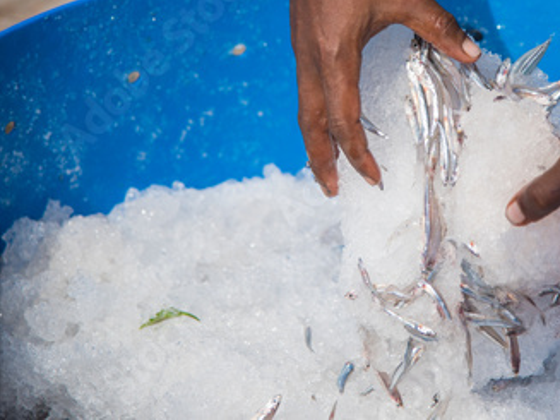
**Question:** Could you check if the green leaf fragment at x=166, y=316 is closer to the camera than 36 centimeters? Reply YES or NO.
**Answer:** NO

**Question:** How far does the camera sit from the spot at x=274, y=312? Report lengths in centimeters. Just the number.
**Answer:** 80.2

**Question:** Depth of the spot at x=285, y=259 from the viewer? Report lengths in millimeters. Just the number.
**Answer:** 846

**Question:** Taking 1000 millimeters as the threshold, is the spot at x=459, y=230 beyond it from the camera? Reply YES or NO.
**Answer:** NO

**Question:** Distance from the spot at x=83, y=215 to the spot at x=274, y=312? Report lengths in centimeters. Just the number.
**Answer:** 16.0

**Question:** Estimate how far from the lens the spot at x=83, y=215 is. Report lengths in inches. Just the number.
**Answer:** 33.8

